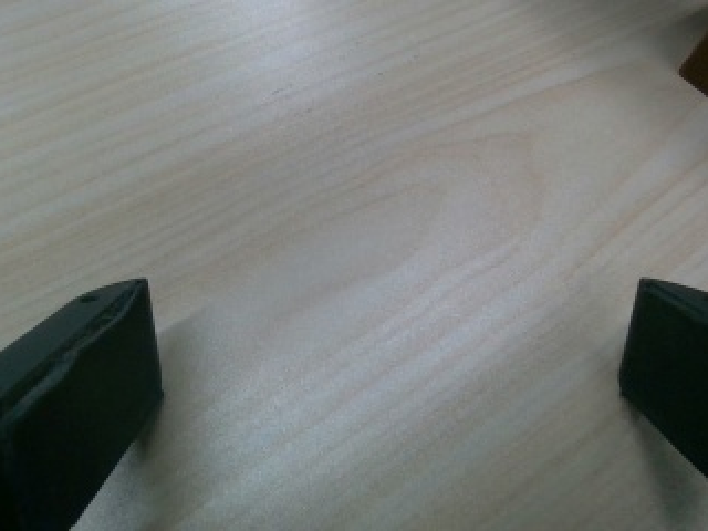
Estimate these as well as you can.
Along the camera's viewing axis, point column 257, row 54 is 14.2 cm out.
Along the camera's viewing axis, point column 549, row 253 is 11.3 cm out.
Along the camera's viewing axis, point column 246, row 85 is 13.6 cm out.
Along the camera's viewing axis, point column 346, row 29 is 14.7 cm out.
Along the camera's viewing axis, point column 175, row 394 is 9.6 cm out.
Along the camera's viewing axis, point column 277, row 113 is 13.1 cm out.
